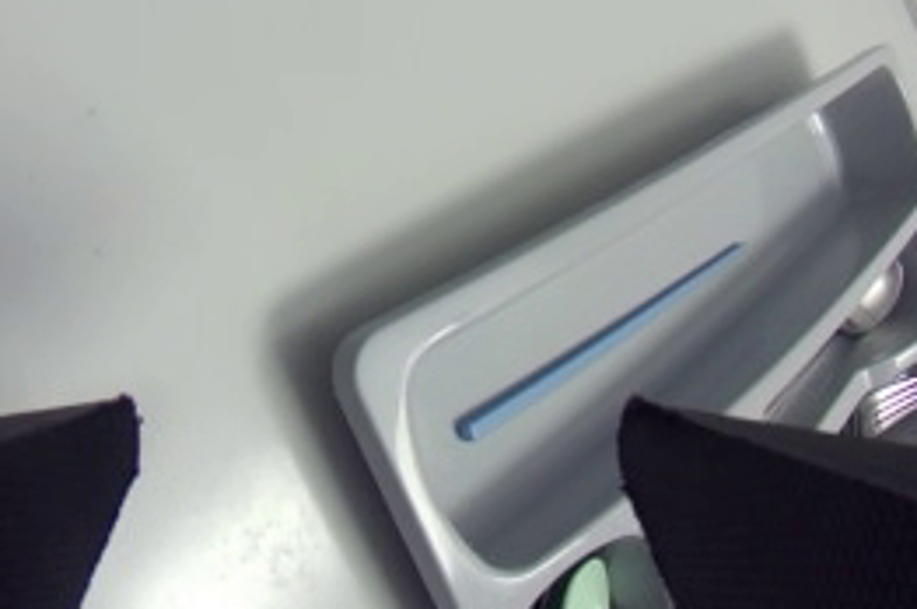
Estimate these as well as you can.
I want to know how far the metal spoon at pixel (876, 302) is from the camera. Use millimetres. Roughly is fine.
375 mm, roughly.

